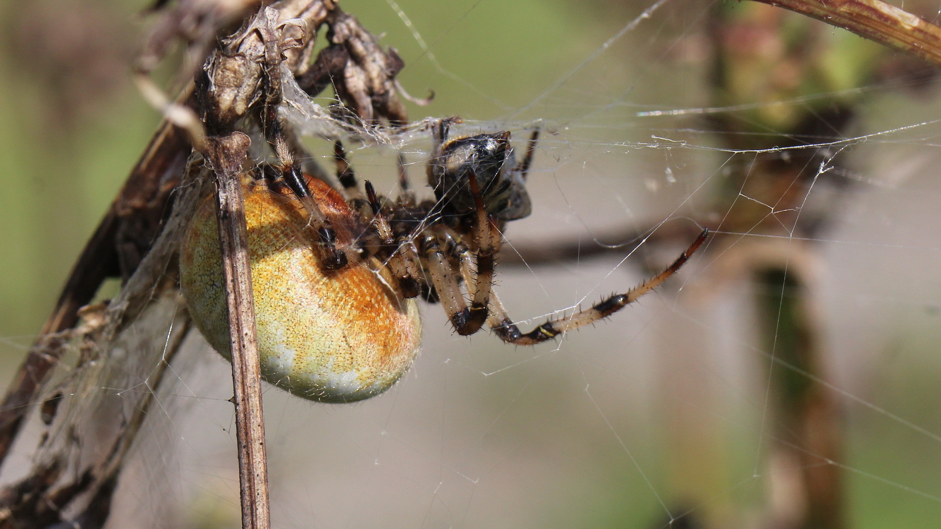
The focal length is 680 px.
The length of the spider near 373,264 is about three centimetres.
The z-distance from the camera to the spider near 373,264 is four centimetres.
